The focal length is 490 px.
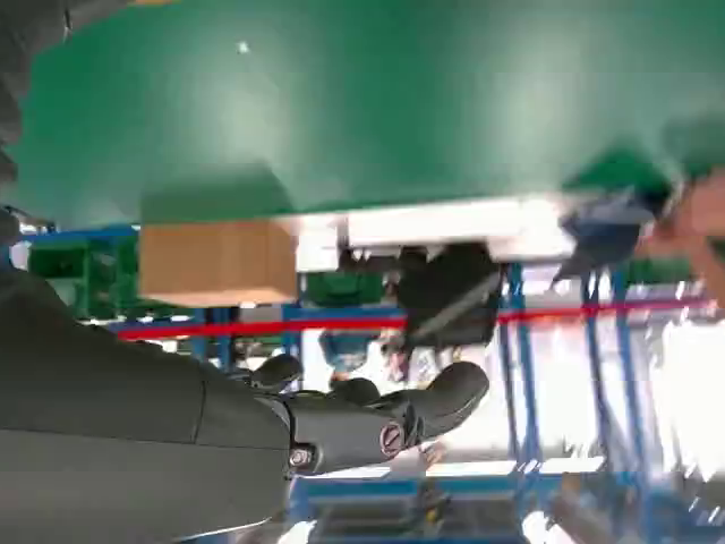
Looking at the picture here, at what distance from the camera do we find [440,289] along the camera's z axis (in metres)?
0.969

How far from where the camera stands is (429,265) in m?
0.995

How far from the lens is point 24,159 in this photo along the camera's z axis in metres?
0.516

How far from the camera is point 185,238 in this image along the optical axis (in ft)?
2.515

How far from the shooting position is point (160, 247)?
0.768 m

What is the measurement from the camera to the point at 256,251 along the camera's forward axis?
756 mm
